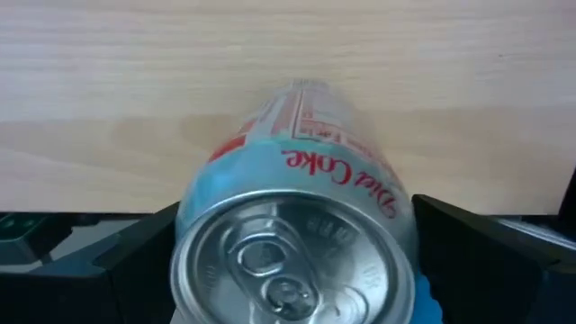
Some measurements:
How far do the fingertips need to slide left or right to match up with the Diet Coke can seen at (288, 225)? (in centimeters) No need to be exact. Format: JSON Use signs: + is right.
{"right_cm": -1}
